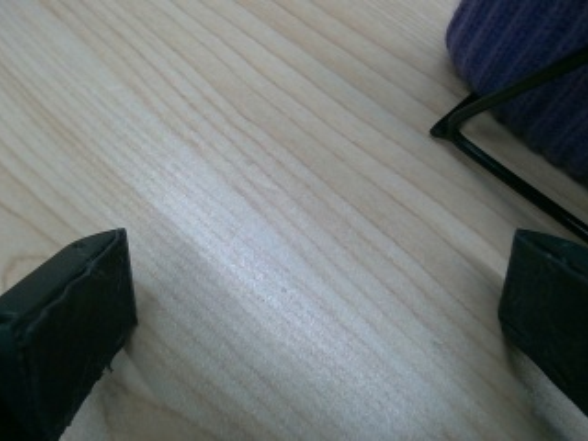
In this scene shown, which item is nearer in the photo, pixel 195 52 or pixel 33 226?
pixel 33 226

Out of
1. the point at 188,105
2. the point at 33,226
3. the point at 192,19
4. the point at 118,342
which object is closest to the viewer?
the point at 118,342

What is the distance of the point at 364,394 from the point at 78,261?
0.214 ft

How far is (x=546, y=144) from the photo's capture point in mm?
113

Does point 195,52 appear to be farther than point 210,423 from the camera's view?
Yes

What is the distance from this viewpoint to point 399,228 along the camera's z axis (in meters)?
0.11

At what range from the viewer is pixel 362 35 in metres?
0.14

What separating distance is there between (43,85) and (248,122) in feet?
0.24

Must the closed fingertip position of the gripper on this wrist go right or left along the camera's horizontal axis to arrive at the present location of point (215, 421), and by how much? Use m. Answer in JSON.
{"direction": "left", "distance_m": 0.022}

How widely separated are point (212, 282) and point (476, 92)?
0.327 feet

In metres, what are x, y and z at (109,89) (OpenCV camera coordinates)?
(-0.062, -0.044, 0.131)

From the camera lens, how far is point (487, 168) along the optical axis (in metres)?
0.12

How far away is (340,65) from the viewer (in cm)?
13.8

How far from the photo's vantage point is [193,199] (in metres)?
0.11

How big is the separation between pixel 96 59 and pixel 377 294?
12.3 centimetres

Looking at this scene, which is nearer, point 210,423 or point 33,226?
point 210,423

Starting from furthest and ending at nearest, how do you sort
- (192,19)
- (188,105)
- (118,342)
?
(192,19), (188,105), (118,342)

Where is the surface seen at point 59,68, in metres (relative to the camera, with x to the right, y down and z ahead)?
(-0.081, -0.052, 0.135)

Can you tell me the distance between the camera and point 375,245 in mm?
106

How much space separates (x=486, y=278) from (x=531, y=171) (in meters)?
0.04

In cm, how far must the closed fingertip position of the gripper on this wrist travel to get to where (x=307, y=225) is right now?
0.7

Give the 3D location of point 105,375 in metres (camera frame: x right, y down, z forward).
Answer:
(-0.043, 0.035, 0.089)

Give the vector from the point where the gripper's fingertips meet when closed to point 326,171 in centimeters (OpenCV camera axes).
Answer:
(0.4, -2.1, 0.4)

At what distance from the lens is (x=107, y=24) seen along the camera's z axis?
146mm

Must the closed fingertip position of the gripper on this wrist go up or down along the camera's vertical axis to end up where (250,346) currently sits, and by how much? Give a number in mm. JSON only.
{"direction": "down", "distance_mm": 23}

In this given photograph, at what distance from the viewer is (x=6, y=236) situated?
0.10 m
